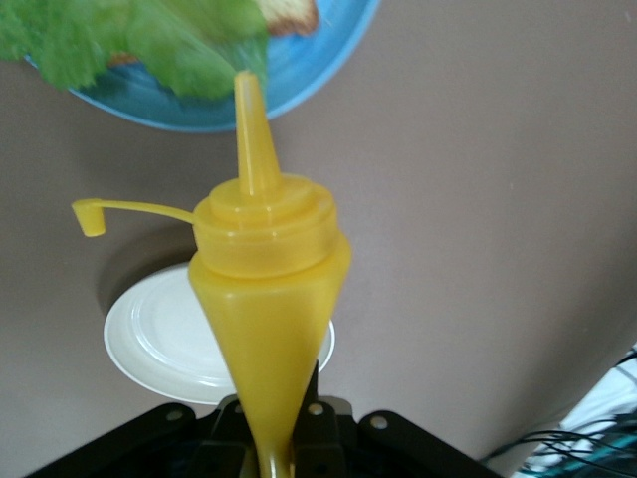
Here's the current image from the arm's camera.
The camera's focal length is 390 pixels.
Estimate how far from the lens the blue plate at column 300, row 70 is.

Around 21.0cm

What depth does the camera see the bottle at column 264, row 300 at?

Around 8.7cm

Which is nearer in depth, the spot at pixel column 534, row 321 or the lettuce at column 130, row 41?

The lettuce at column 130, row 41

Is the spot at pixel column 510, row 447 nearer the camera than the spot at pixel column 78, row 262 is?

No

I want to know how far the spot at pixel column 307, row 135 is from the camera.

Around 25.9cm

I want to know how far the spot at pixel column 37, row 358 is from the camera.

Around 37.2cm

Any idea how far the bottle at column 264, row 300 is from the lettuce at column 130, row 41?

Around 16.6cm

